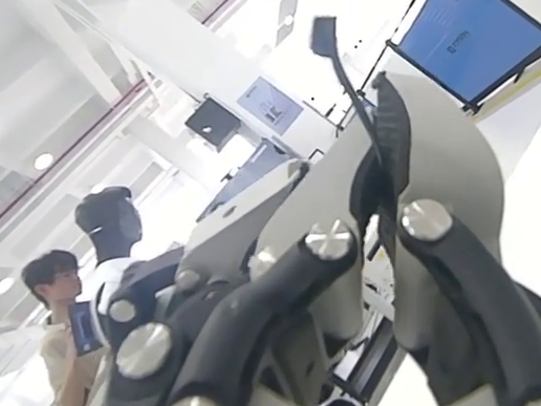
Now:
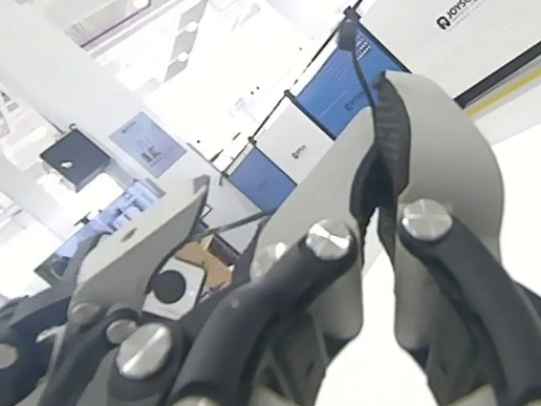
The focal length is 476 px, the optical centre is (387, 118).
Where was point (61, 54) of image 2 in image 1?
[187, 32]
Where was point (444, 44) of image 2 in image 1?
out of view
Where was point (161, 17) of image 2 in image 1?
out of view
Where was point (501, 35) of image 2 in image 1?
out of view
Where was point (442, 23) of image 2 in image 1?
out of view
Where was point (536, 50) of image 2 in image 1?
out of view
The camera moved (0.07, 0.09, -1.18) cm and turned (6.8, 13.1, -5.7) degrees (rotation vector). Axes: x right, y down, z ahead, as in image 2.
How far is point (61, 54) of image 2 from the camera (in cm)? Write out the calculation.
Same point in image 1: (187, 32)
Lens distortion: too large to triangulate
Estimated depth ≈ 512.1 cm
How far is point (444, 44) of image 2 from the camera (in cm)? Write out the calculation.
Same point in image 1: out of view, so can't triangulate
Estimated depth ≈ 306.9 cm
